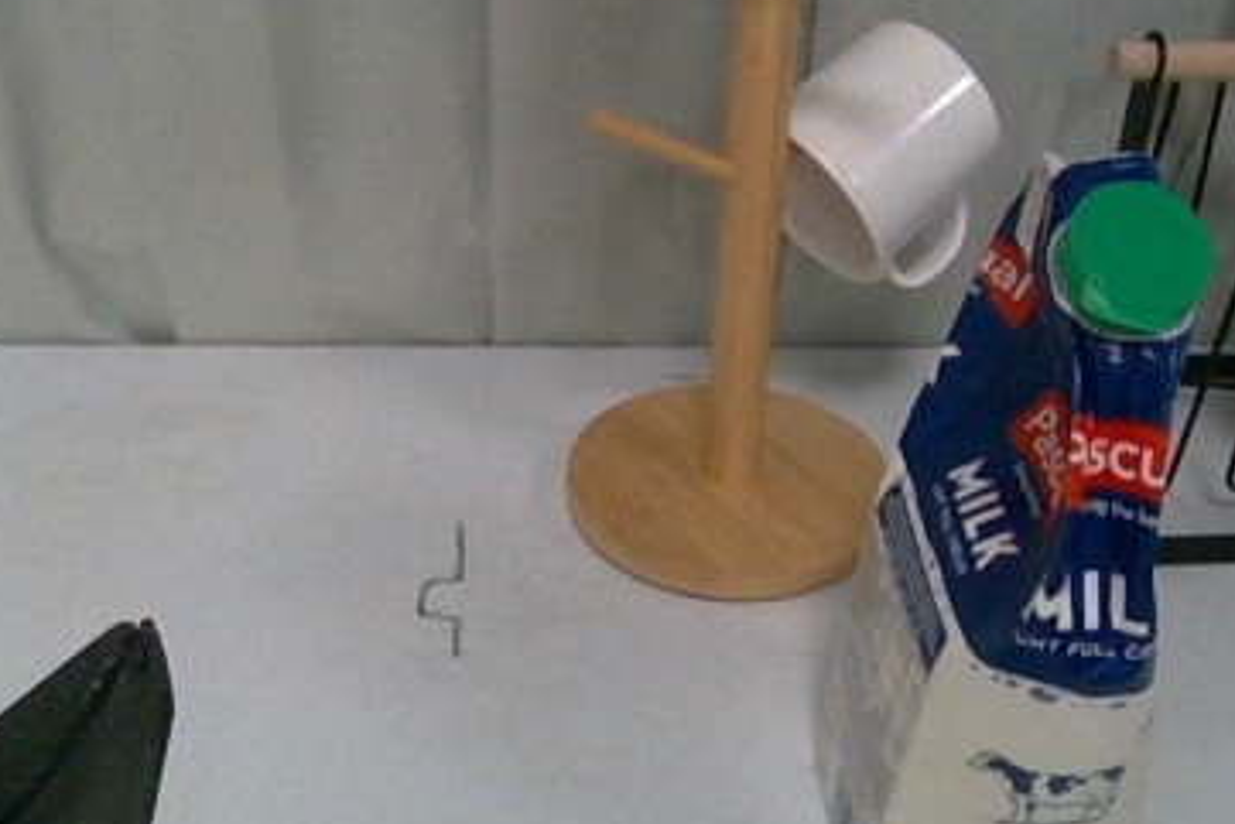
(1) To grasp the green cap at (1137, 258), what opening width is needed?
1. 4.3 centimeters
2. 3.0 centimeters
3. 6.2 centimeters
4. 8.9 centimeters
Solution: 2
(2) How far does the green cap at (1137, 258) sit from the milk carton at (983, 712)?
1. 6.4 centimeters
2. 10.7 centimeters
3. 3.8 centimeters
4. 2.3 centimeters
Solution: 2
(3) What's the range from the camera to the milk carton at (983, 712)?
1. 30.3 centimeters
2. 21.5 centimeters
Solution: 1
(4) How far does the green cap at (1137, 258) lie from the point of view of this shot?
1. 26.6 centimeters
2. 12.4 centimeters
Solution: 1
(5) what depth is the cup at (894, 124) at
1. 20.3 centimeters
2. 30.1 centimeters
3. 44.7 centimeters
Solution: 3
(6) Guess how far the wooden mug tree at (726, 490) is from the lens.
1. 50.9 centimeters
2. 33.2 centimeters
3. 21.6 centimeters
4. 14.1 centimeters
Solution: 1
